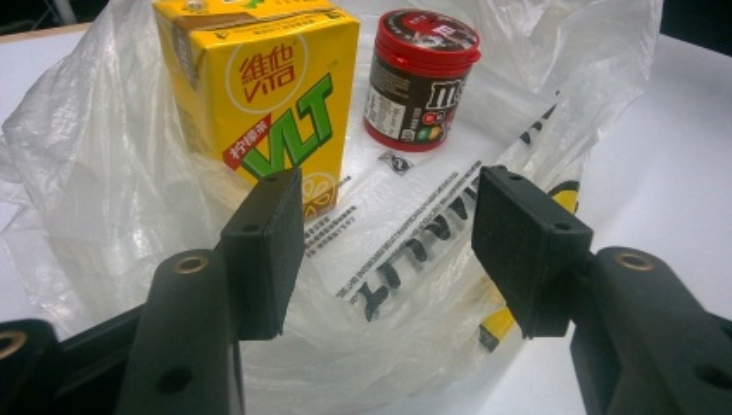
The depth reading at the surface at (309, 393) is 4.2 inches.
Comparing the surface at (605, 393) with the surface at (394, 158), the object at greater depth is the surface at (394, 158).
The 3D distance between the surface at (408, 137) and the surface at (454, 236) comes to 4.1 inches.
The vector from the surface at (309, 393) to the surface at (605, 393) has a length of 2.9 inches.
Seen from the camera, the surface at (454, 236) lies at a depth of 6.7 inches.
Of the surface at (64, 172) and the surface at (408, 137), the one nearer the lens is the surface at (64, 172).
